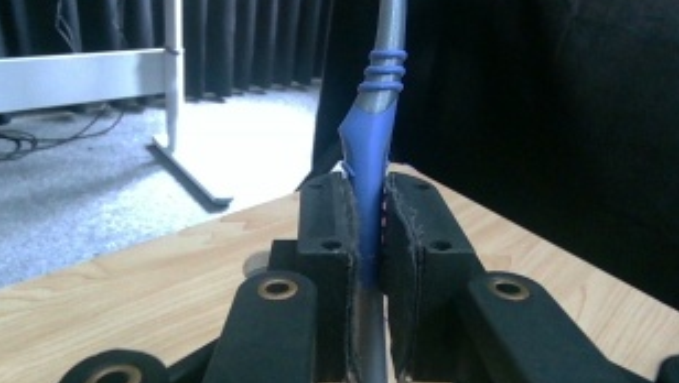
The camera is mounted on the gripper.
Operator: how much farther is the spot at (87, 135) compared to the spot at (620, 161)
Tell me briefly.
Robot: About 60.4 cm further away.
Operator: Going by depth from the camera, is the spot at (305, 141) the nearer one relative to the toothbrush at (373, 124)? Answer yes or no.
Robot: No.
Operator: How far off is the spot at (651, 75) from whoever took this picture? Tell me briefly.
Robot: 106.4 cm or so.
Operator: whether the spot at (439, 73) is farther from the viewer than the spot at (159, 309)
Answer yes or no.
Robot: Yes.
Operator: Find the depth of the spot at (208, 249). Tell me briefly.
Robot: Roughly 37.8 cm from the viewpoint.
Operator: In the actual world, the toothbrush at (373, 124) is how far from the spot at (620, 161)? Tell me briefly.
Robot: 122.0 cm
